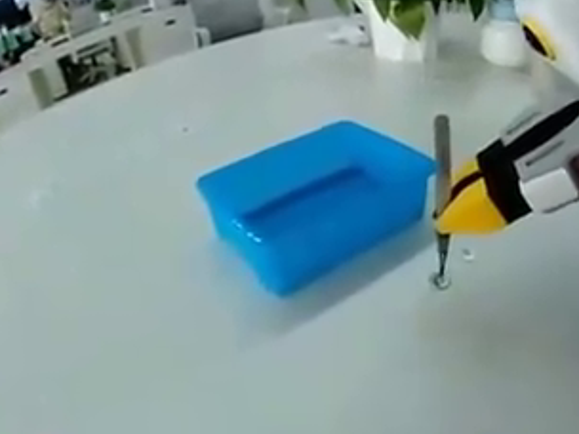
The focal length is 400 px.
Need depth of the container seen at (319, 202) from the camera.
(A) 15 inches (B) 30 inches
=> A
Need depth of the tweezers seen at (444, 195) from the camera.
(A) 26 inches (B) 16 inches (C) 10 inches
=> C
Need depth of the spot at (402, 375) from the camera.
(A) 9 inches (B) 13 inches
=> A
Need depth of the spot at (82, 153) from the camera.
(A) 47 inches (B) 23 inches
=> B
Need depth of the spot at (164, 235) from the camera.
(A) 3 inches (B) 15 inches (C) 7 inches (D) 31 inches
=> B
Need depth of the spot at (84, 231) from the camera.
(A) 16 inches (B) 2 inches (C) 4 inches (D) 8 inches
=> A
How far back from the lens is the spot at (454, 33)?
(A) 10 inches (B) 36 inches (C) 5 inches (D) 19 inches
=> B
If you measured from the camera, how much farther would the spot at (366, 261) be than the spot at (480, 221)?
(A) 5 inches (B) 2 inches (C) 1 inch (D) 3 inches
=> D
